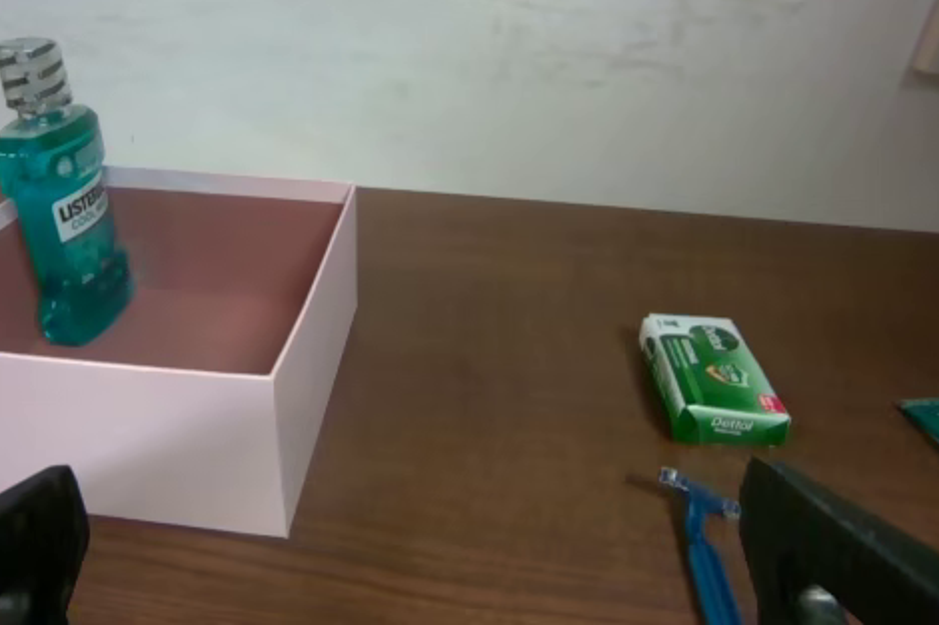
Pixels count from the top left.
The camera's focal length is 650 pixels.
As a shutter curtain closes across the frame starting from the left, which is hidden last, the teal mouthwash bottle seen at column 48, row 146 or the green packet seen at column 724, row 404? the green packet
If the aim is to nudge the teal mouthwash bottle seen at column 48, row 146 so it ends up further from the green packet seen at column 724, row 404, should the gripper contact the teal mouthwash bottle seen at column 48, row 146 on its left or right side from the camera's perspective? right
